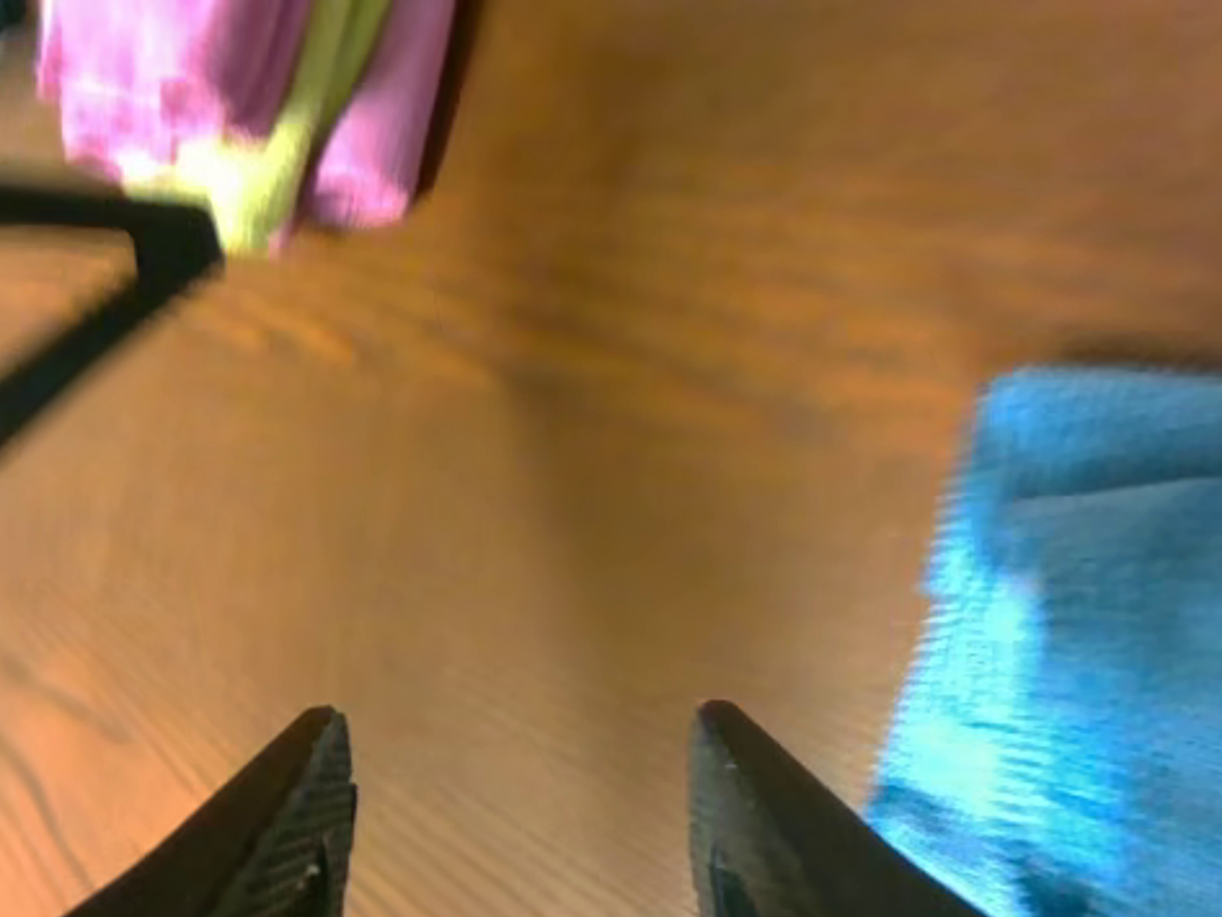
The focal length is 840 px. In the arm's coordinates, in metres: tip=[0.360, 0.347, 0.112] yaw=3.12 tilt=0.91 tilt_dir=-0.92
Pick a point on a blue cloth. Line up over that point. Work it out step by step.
Blue cloth: at (1112, 796)
Spot straight below the gripper: (847, 721)
Gap right in the image ≈ 0.050 m
Gap up in the image ≈ -0.008 m
Image right, in the arm's axes = (cos(yaw), sin(yaw)) = (cos(3.12), sin(3.12)) = (-1.000, 0.022)
Image up, in the arm's axes = (-sin(yaw), cos(yaw)) = (-0.022, -1.000)
Move = gap right * image right + gap up * image up = 0.050 * (-1.000, 0.022) + (-0.008) * (-0.022, -1.000) = (-0.050, 0.009) m
Target = tip + move = (0.360, 0.347) + (-0.050, 0.009) = (0.310, 0.356) m
Distance to move = sqrt((-0.050)^2 + 0.009^2) = 0.051 m
Lined up already (within 0.02 m)? 0.051 >= 0.02, so no
